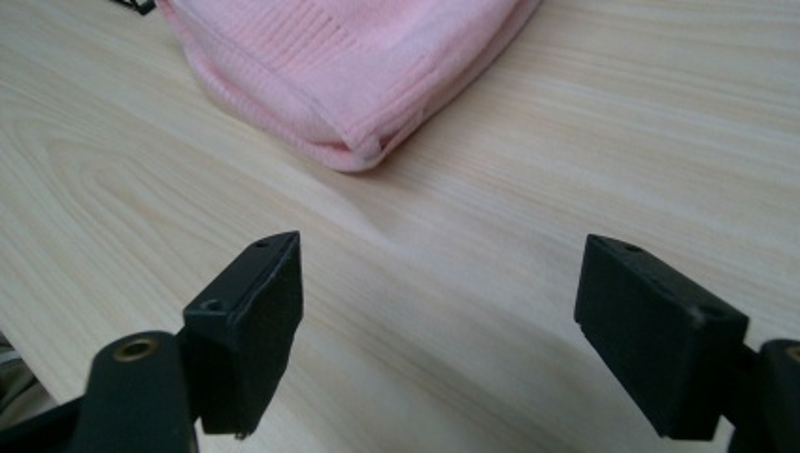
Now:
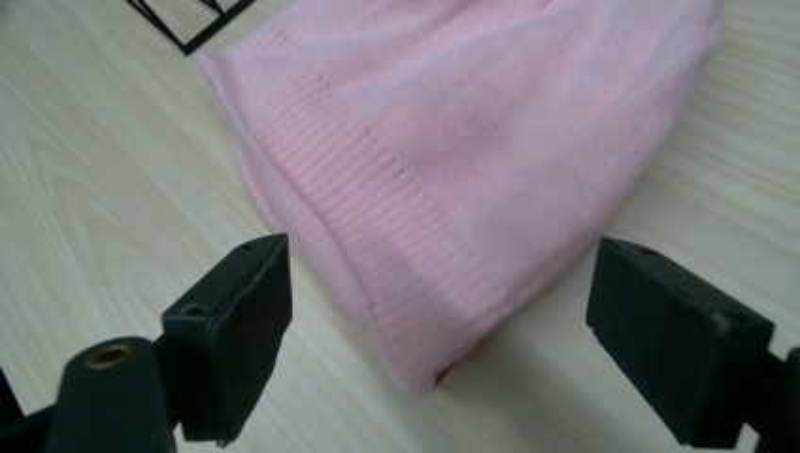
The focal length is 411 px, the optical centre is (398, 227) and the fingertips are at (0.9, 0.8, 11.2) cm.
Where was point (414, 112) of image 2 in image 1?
out of view
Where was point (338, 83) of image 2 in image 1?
out of view
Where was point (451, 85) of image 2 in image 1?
out of view
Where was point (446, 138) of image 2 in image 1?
out of view
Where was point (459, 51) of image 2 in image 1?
out of view
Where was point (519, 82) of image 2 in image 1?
out of view
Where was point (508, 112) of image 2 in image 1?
out of view
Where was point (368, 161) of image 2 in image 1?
[309, 22]
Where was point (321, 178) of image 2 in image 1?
[268, 44]
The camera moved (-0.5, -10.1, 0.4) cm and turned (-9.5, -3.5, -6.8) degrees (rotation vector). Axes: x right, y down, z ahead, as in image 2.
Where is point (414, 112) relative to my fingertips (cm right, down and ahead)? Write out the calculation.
Match in image 1: out of view, so can't triangulate
Estimated depth: about 16.5 cm
Right of the camera = (x - centre x) * depth / focal length = (414 - 398) * 16.5 / 411 = 0.6 cm
Down from the camera = (y - centre y) * depth / focal length = (112 - 227) * 16.5 / 411 = -4.6 cm
From the fingertips = (right, down, depth) - fingertips = (0.6, -4.6, 16.5) - (0.9, 0.8, 11.2) = (-0.3, -5.4, 5.3) cm
Between the fingers? no
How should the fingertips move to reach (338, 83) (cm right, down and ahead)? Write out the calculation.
Match in image 1: out of view, so can't triangulate
Estimated depth: about 18.2 cm
Right of the camera = (x - centre x) * depth / focal length = (338 - 398) * 18.2 / 411 = -2.7 cm
Down from the camera = (y - centre y) * depth / focal length = (83 - 227) * 18.2 / 411 = -6.4 cm
From the fingertips = (right, down, depth) - fingertips = (-2.7, -6.4, 18.2) - (0.9, 0.8, 11.2) = (-3.6, -7.2, 7.0) cm
Between the fingers? no
